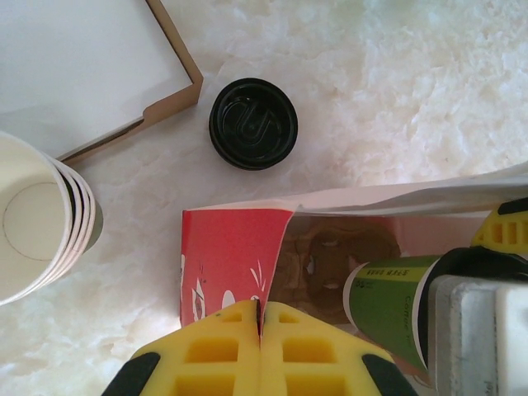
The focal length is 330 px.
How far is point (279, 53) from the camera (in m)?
0.37
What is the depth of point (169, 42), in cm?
31.1
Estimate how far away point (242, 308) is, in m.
0.09
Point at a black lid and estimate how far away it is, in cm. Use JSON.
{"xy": [253, 117], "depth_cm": 33.7}
